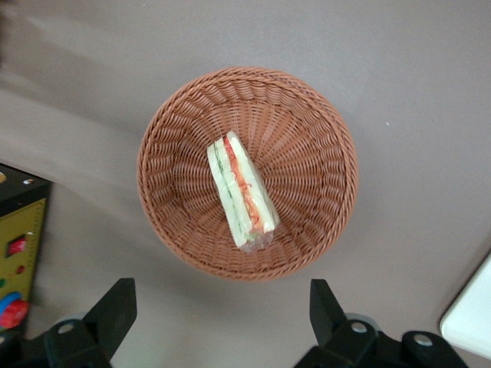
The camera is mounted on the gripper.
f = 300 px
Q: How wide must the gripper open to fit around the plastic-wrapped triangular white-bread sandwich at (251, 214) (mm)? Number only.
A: 55
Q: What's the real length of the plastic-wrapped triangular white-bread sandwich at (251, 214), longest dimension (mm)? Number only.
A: 153
